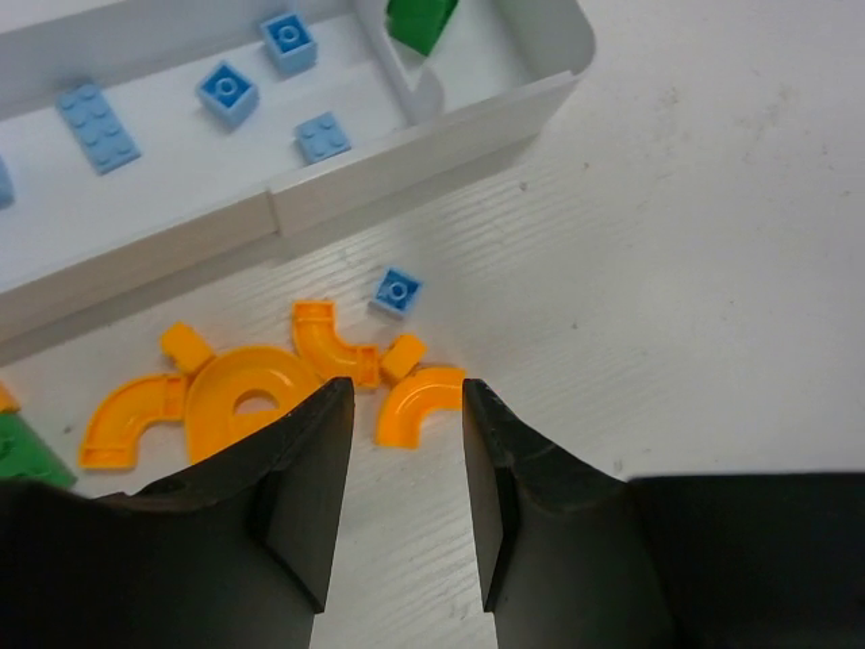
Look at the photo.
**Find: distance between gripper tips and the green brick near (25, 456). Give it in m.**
0.130

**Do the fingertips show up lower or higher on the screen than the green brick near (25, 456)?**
higher

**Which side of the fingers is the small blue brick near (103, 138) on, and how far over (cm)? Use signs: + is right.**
-11.4

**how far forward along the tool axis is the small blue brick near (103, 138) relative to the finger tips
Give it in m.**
0.093

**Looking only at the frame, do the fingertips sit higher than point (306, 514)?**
yes

